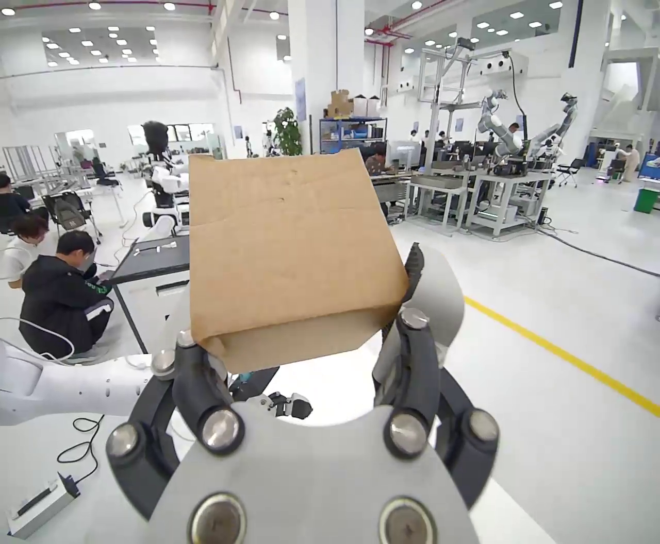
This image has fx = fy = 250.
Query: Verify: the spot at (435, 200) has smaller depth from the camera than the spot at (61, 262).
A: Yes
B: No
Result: B
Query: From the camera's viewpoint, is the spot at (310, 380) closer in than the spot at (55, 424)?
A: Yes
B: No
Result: A
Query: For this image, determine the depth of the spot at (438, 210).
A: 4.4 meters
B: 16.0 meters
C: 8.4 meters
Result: A
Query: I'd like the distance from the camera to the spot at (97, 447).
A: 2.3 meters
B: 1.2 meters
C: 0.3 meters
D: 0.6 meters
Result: B
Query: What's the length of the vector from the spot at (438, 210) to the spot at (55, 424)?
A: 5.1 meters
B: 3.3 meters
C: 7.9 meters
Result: A
